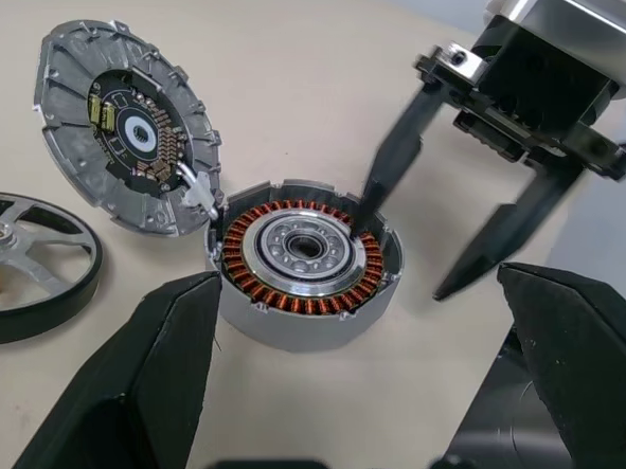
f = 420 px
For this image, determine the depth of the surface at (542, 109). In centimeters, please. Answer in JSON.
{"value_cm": 13.5}
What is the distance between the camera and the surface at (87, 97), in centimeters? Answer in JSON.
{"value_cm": 14.2}
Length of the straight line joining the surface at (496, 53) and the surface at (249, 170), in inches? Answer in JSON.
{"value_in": 5.8}
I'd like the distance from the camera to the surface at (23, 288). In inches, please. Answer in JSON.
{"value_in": 6.4}
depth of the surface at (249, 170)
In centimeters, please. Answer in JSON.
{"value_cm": 25.0}
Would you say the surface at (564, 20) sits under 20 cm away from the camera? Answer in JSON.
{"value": true}
